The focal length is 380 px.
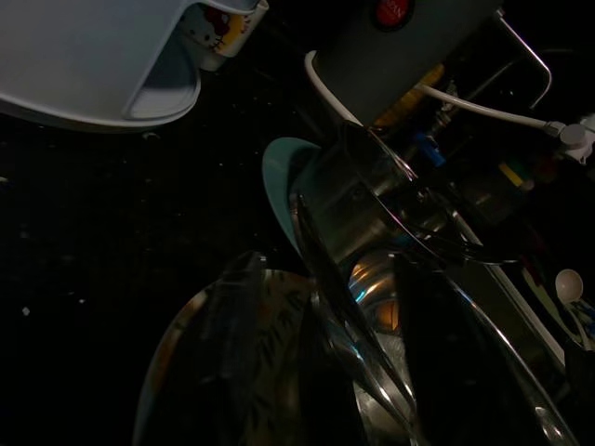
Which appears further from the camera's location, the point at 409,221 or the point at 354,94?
the point at 354,94

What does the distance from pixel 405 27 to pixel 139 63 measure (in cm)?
31.6

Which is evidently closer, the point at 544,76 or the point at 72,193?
the point at 72,193

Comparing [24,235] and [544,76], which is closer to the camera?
[24,235]

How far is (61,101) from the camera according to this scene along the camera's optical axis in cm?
18.7

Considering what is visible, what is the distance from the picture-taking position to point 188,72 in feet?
1.018

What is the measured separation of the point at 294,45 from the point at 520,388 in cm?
49.1

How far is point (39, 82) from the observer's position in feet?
0.575

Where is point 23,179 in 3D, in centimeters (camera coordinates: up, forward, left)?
(1.6, 16.9, 12.3)

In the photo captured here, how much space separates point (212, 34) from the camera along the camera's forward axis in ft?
1.136

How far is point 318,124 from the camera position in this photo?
1.550ft

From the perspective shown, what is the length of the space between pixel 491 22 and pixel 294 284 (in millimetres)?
400

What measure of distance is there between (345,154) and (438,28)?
23.6 centimetres

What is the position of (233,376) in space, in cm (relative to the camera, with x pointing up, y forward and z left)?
(-3.0, 6.9, 1.2)

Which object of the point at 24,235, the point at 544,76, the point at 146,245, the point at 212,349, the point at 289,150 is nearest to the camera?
the point at 212,349

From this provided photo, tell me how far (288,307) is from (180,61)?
0.224m

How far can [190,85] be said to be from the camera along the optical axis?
0.973ft

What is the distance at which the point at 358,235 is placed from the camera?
0.264m

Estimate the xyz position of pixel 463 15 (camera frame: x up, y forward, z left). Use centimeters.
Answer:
(21.4, 39.9, -17.6)

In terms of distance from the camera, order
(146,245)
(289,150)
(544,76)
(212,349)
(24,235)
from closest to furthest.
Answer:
1. (212,349)
2. (24,235)
3. (146,245)
4. (289,150)
5. (544,76)

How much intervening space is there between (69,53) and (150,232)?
91 millimetres

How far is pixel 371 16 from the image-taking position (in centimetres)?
41.5

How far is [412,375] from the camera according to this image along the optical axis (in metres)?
0.079
